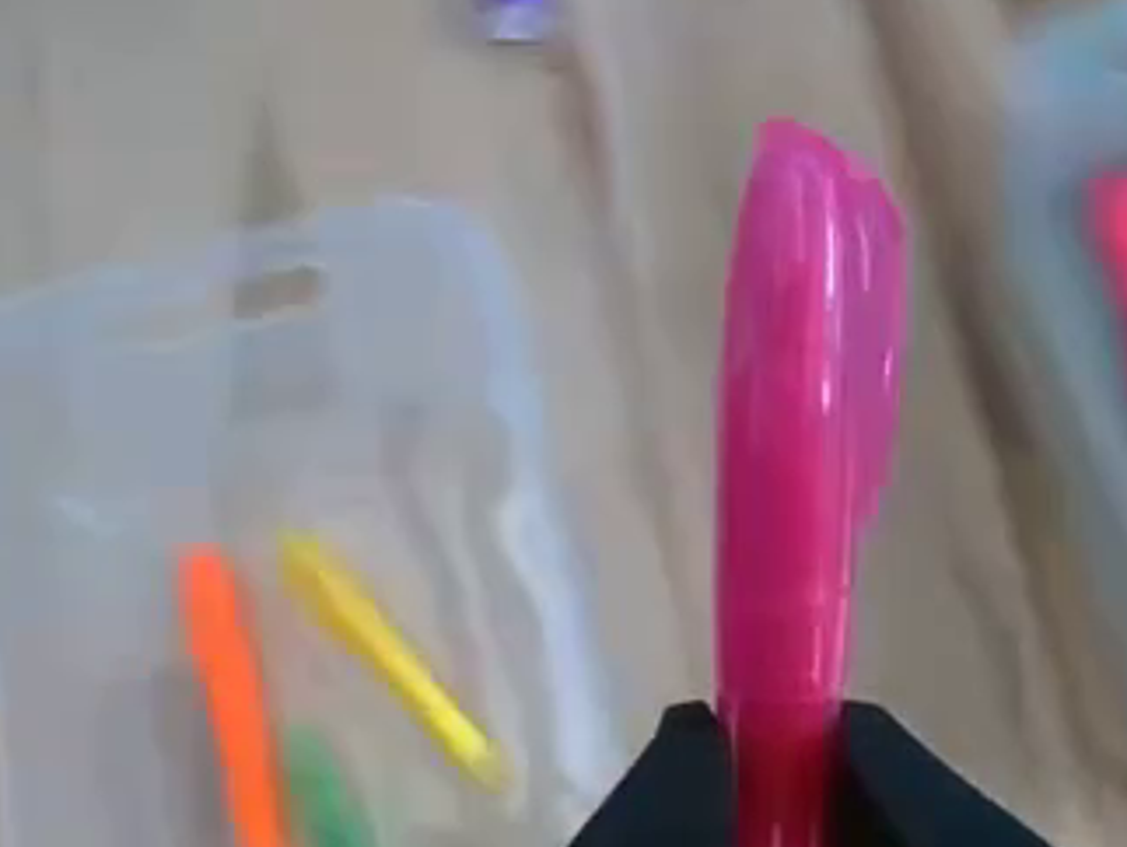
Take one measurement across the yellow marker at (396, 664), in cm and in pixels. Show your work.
True span: about 9.4 cm
Opposite edges: (283, 540), (504, 783)
Apparent span = sqrt((504 - 283)^2 + (783 - 540)^2) = 328 px
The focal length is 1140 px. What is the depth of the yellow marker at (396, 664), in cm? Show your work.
Depth = focal length * true span / apparent span = 1140 * 9.4 / 328 = 32.7 cm
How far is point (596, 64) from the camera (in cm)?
36.2
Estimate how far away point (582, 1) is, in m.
0.369
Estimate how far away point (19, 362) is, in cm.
33.9
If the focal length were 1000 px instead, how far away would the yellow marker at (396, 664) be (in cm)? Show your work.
Depth = focal length * true span / apparent span = 1000 * 9.4 / 328 = 28.7 cm
